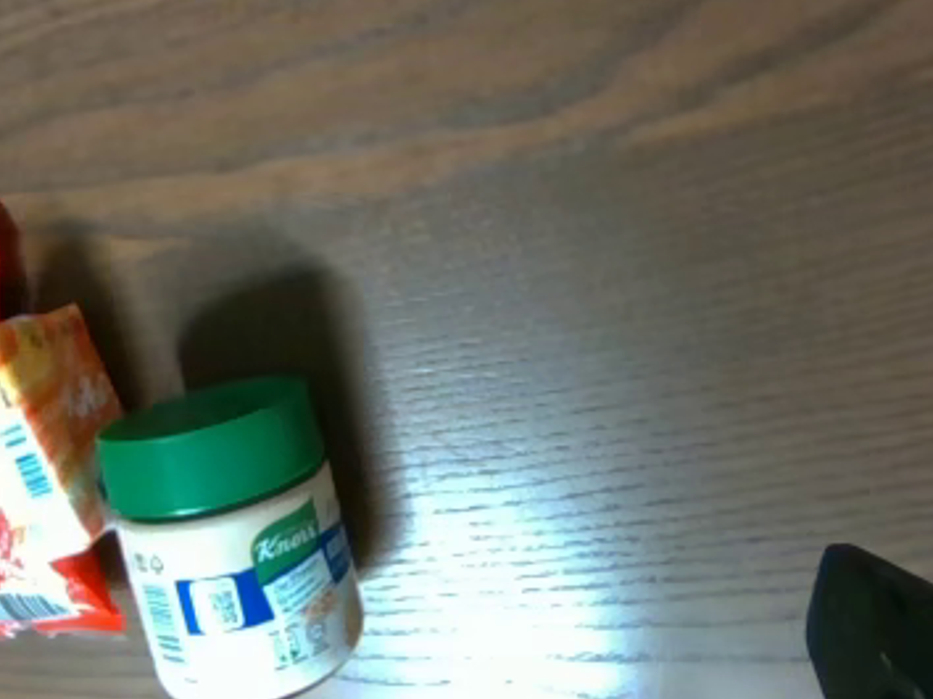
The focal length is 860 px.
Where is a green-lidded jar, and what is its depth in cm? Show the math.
Position in the image: (214, 460)
Edges: (129, 575), (337, 517)
Size in the image = √((337 - 129)² + (575 - 517)²) = 216 px
Physical size ≈ 6.2 cm
Depth = focal length × physical size / size in the image = 860 × 6.2 / 216 = 24.7 cm
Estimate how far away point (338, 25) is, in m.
0.259
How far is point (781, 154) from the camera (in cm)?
23.4
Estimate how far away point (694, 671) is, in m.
0.270
